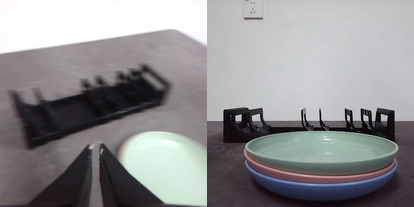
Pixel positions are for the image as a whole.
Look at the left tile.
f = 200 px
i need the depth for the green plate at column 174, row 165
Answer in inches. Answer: It's 17.0 in away.
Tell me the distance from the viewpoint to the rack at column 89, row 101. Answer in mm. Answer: Its depth is about 551 mm.
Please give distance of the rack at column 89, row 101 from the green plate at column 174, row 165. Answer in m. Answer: ~0.268 m
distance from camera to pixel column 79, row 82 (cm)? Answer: That's 63.0 cm.
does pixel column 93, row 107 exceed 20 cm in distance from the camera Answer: yes
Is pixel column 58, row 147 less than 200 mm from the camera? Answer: no
